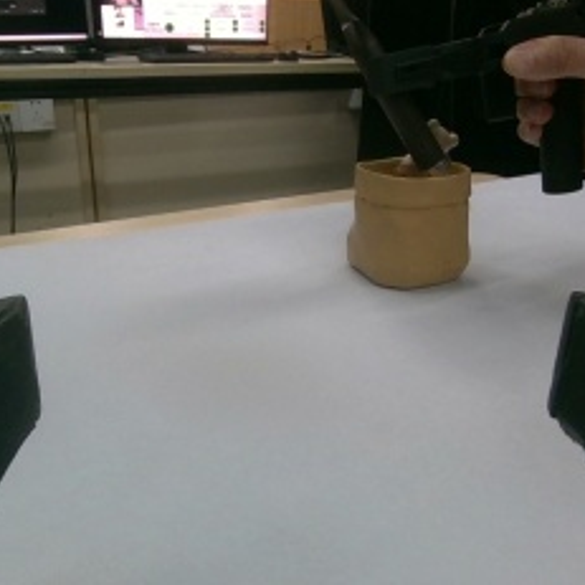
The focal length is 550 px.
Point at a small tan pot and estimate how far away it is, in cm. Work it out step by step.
Location: (406, 239)
Edge pixels: (353, 224), (467, 224)
Span in pixels = 467 − 353 = 114 px
True span ≈ 7.6 cm
Distance from the camera = focal length × true span / span in pixels = 550 × 7.6 / 114 = 36.7 cm
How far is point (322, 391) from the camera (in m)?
0.274
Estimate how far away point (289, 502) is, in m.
0.210
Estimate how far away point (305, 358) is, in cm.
30.1
